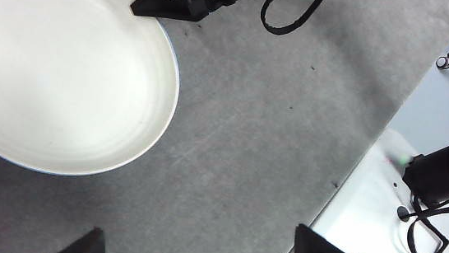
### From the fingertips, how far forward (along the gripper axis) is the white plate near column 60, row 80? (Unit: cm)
22.0 cm.

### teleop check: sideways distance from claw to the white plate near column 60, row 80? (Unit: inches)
Left by 4.8 in.

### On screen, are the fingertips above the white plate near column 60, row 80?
No.

